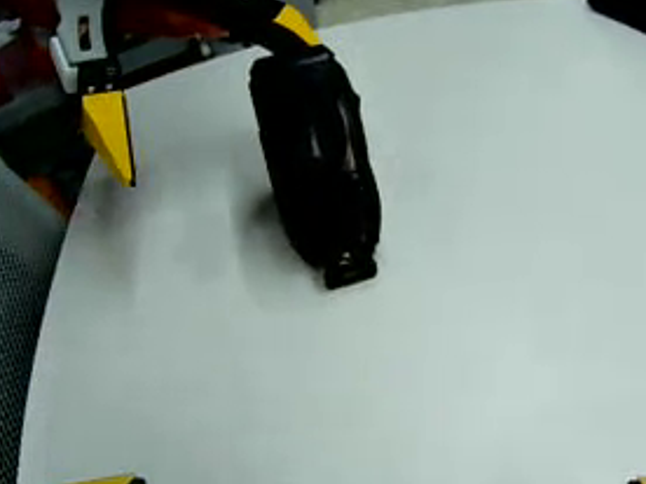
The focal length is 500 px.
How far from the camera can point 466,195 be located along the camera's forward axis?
248mm

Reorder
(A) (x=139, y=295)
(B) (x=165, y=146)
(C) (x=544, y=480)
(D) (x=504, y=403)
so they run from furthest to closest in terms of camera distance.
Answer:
(B) (x=165, y=146)
(A) (x=139, y=295)
(D) (x=504, y=403)
(C) (x=544, y=480)

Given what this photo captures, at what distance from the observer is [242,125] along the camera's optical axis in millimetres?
387

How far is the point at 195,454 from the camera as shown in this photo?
0.162m

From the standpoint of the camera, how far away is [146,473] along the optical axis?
0.522 ft

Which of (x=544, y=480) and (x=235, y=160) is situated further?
(x=235, y=160)

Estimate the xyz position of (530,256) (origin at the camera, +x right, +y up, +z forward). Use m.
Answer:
(0.090, -0.006, 0.203)

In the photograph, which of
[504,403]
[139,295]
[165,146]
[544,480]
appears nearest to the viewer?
[544,480]

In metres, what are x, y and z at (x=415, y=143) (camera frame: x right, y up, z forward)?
(0.057, 0.062, 0.303)

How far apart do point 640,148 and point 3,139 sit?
4.458 feet

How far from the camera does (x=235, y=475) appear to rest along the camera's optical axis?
15.3 cm

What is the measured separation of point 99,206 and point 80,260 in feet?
0.202

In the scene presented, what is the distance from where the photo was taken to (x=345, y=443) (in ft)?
0.510

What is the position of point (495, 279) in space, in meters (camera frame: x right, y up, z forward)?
(0.071, -0.016, 0.197)

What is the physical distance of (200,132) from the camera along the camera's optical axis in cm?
39.0

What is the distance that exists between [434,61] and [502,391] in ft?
1.091

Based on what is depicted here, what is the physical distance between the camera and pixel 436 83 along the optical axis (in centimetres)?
37.3

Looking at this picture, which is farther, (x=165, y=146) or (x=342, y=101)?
(x=165, y=146)

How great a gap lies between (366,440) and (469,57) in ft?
1.184

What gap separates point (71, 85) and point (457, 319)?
226 millimetres

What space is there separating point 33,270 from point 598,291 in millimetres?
323

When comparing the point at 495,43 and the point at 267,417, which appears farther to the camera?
the point at 495,43

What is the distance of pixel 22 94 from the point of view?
1027mm
